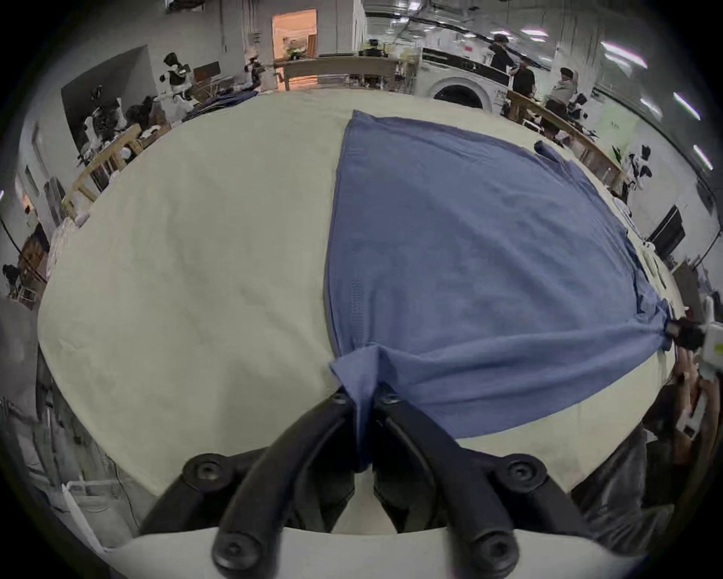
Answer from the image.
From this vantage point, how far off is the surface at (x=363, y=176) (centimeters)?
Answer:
21.1
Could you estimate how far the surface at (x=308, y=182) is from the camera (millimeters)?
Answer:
200
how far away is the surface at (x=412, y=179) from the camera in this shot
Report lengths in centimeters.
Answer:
21.4
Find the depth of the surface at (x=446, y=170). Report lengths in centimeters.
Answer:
23.1
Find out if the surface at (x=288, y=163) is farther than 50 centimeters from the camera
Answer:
nope
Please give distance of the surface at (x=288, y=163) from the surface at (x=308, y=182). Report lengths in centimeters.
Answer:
5.2
